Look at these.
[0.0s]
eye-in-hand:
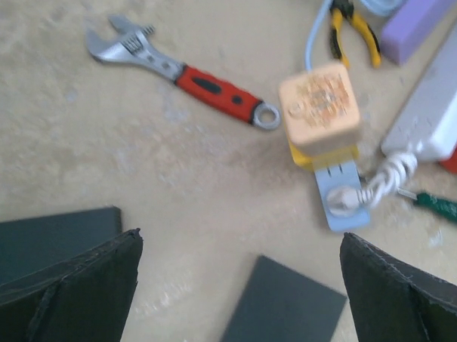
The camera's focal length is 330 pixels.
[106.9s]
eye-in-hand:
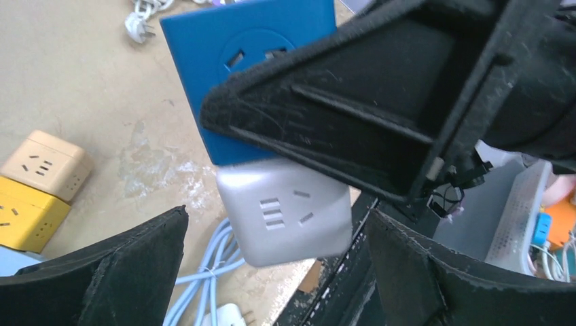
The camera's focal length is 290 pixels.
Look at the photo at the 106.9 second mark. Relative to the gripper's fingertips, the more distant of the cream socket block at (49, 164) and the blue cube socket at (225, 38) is the cream socket block.
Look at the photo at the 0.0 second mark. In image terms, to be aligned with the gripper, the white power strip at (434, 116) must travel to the left.
